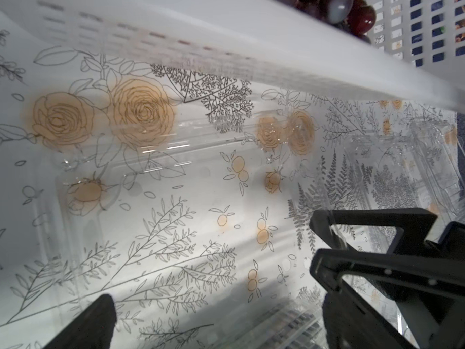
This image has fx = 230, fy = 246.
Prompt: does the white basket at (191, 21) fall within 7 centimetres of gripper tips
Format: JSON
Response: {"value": false}

